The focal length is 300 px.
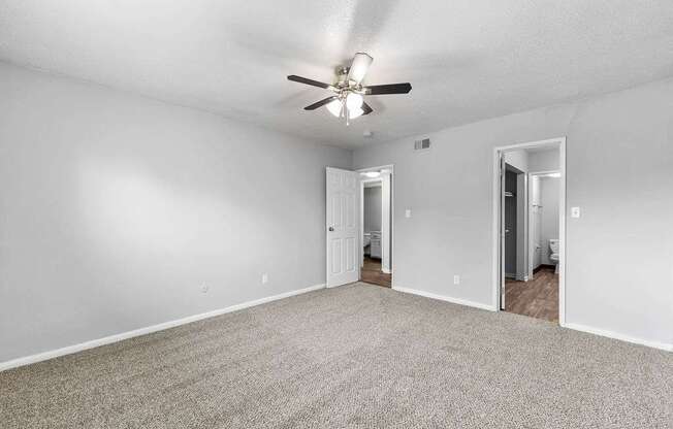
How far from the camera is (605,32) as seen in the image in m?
2.02

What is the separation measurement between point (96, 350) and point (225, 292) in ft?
4.40

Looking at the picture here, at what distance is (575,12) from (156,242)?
3.97 meters

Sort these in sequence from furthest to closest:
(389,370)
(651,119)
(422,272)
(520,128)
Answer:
1. (422,272)
2. (520,128)
3. (651,119)
4. (389,370)

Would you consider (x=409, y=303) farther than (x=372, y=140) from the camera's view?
No

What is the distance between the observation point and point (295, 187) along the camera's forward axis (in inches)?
181

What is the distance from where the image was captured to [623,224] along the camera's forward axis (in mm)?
2959

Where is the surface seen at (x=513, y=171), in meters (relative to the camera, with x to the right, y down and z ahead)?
(3.19, -0.77, 5.43)

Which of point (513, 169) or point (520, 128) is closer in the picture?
point (520, 128)

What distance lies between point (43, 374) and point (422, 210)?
14.4 feet

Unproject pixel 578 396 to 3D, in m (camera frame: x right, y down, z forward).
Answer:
(1.65, 1.24, 2.05)

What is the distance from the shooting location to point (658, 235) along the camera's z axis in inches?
110

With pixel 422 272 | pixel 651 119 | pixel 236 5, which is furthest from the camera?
pixel 422 272

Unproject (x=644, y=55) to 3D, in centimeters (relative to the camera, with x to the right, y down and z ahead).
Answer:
(237, -122, 231)

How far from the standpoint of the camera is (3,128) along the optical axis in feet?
7.92

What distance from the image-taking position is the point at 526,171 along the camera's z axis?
5.58 meters

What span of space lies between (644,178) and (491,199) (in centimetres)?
138

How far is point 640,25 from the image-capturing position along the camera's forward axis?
6.37ft

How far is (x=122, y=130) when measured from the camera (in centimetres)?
299

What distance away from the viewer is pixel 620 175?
9.78 ft

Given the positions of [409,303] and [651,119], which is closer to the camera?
[651,119]

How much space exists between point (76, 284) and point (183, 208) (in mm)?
1157

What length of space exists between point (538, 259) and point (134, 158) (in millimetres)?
7573
